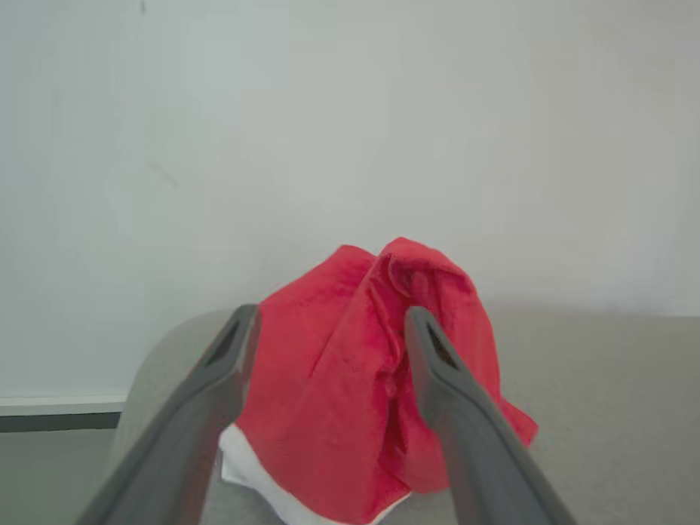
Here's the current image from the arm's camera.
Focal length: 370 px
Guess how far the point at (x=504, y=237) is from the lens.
58.1 cm
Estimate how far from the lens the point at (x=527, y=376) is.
33.8 cm
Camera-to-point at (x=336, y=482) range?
15.9 cm
